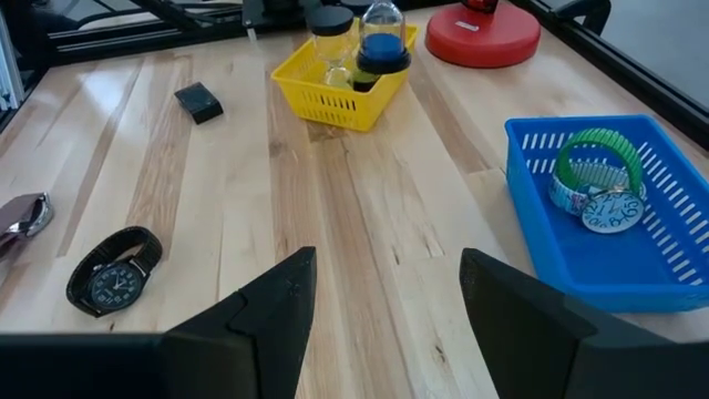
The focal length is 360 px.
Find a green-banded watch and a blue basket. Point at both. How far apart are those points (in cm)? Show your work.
Green-banded watch: pixel (596, 190), depth ≈ 27.5 cm
Blue basket: pixel (636, 270), depth ≈ 25.3 cm
Gap across the image ≈ 6.0 cm
Depth gap = 27.5 - 25.3 = 2.2 cm
Distance = √(gap across the image² + depth gap²) = √(6.0² + 2.2²) = 6.4 cm
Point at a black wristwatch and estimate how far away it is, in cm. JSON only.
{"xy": [109, 278], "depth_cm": 25.2}
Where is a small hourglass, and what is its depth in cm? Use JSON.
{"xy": [330, 18], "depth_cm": 34.4}
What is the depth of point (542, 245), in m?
0.235
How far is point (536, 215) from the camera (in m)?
0.236
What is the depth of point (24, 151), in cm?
40.3
